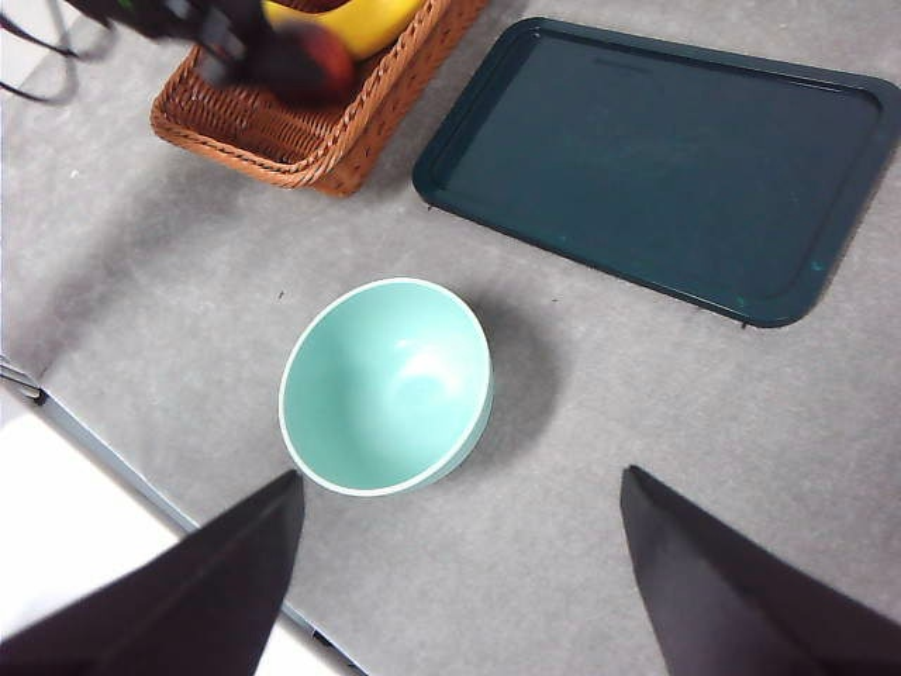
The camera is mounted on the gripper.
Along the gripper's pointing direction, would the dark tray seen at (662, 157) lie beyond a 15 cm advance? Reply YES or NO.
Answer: YES
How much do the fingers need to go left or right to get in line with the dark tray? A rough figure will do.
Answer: 12 cm to the right
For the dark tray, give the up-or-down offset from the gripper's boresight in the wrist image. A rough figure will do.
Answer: 3 cm up
